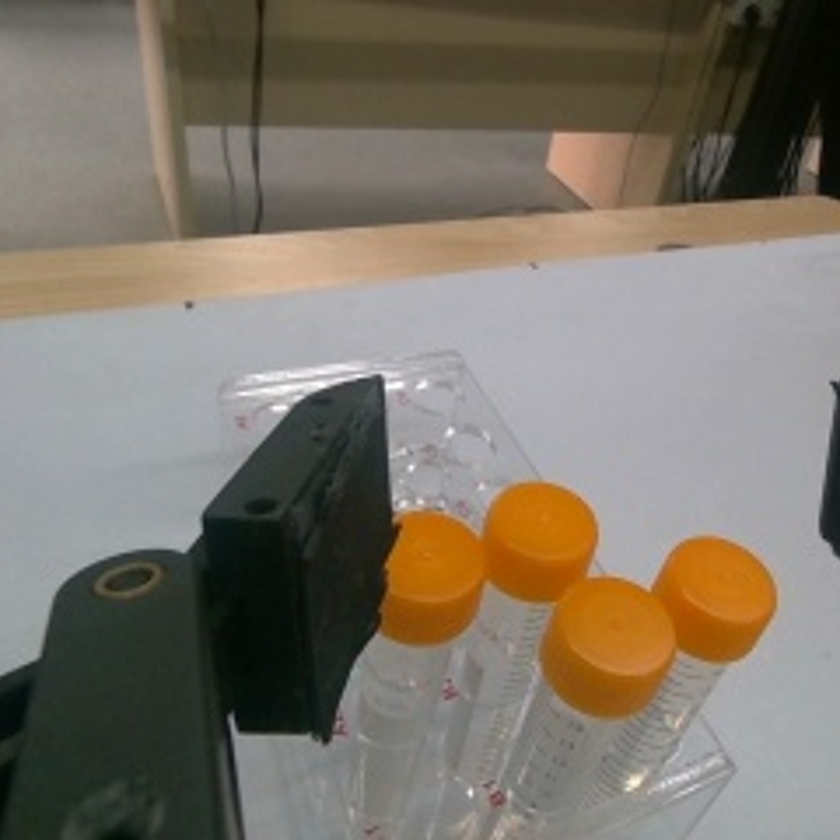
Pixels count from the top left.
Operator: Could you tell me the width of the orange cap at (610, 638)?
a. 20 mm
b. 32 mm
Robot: a.
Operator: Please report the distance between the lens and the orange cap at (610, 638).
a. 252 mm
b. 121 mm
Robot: b.
